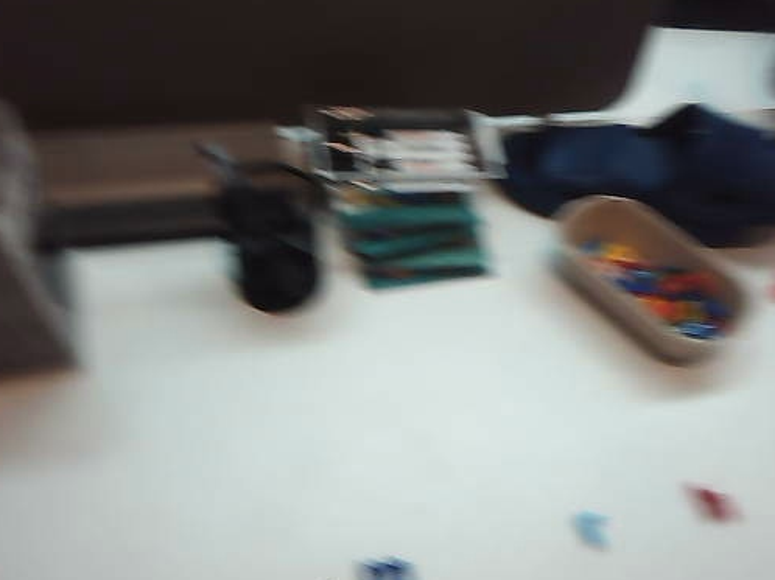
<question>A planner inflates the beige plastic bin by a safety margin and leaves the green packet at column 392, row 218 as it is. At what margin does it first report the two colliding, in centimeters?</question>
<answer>7.8</answer>
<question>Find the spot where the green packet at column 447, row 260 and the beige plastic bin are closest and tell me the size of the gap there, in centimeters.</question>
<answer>6.9</answer>
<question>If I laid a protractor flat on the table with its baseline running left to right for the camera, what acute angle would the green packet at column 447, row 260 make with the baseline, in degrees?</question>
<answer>8</answer>
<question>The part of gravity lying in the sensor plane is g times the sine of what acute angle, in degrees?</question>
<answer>42</answer>
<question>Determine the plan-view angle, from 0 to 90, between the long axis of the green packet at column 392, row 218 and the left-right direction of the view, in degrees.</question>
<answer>8</answer>
